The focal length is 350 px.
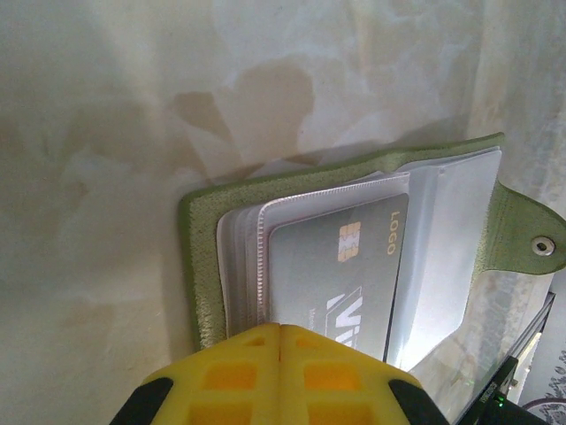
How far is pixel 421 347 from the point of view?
159mm

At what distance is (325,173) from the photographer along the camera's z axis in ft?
0.319

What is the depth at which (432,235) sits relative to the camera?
132 millimetres

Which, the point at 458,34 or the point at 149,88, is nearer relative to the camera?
the point at 149,88

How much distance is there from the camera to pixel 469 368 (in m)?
0.313

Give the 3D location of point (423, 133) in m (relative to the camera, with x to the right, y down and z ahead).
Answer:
(0.058, -0.033, 0.138)

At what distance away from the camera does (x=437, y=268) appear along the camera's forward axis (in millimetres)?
144

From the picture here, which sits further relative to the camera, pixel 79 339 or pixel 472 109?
pixel 472 109

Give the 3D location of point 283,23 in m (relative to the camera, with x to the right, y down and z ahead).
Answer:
(0.001, -0.045, 0.081)

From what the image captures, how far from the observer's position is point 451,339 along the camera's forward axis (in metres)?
0.246

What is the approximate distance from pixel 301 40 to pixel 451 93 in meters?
0.090

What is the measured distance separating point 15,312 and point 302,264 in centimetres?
6.1

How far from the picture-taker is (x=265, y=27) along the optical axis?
3.07 inches

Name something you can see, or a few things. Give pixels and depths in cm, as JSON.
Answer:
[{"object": "dark grey card", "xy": [340, 275], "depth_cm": 10.2}]

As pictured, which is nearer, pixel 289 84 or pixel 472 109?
pixel 289 84

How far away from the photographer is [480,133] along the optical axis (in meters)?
0.178

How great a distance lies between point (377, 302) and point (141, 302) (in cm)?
7.9

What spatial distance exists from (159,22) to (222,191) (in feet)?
0.116
